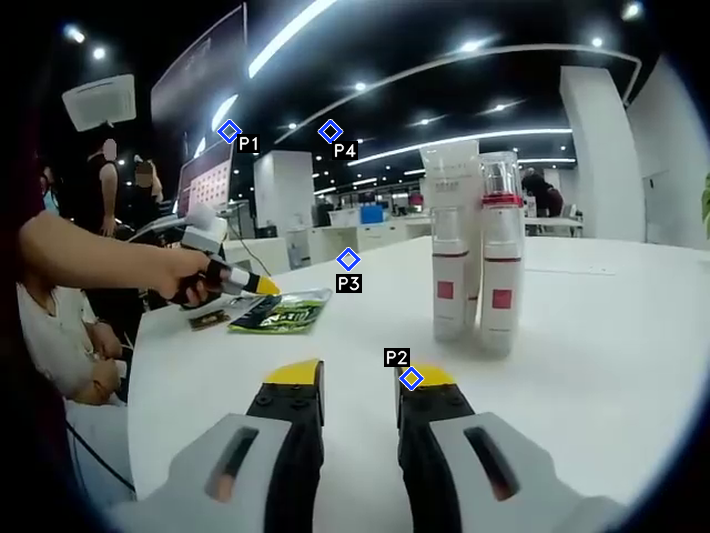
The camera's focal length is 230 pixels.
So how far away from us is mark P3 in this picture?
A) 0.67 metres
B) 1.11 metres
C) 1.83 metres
A
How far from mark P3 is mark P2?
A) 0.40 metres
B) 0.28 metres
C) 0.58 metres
C
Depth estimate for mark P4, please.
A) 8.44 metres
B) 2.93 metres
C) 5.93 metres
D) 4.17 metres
D
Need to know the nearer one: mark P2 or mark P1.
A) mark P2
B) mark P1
A
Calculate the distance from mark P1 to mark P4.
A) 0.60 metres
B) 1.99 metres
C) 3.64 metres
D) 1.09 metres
B
